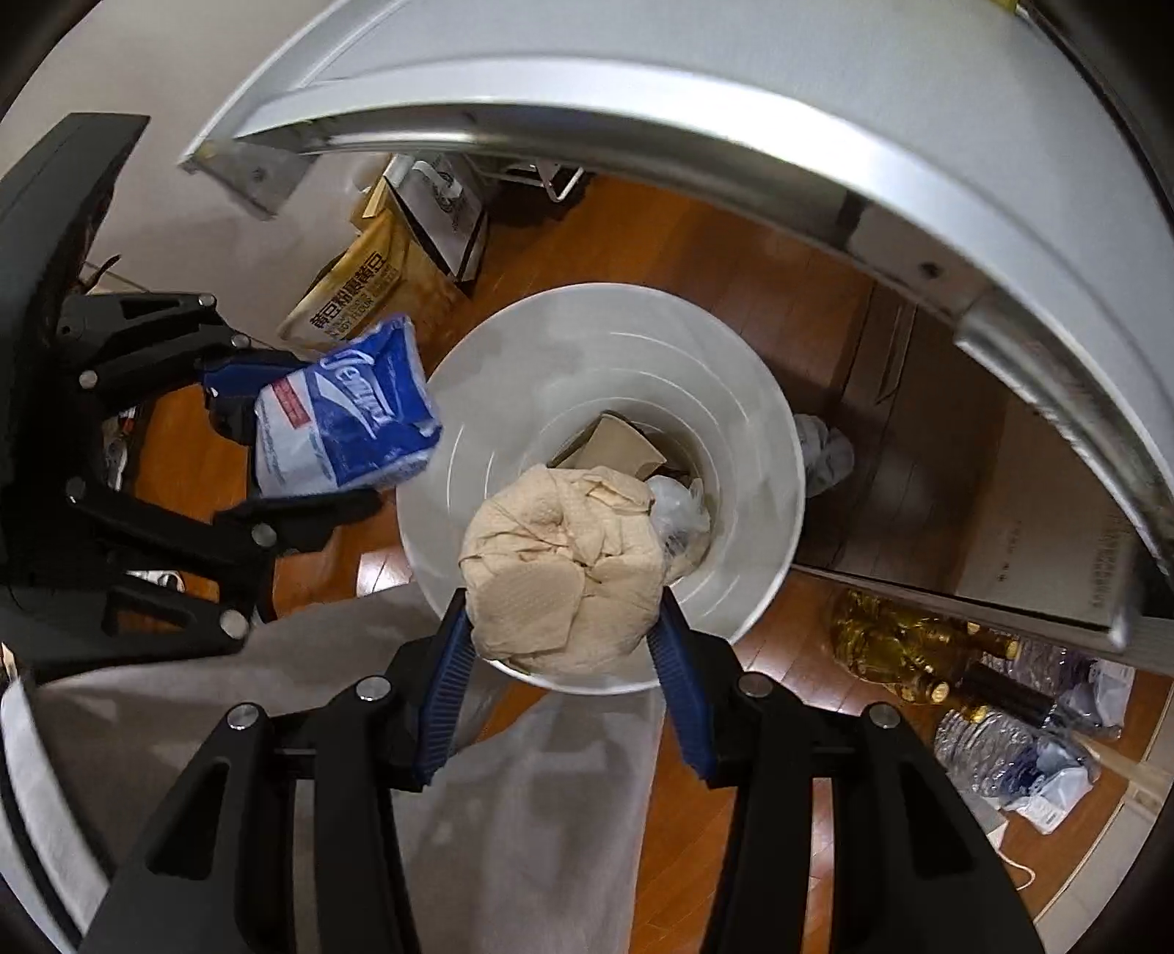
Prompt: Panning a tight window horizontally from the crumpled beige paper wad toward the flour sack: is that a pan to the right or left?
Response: Left

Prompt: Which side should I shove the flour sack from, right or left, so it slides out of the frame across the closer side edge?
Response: Right

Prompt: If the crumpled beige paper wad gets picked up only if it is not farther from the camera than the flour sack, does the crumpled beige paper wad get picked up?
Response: Yes

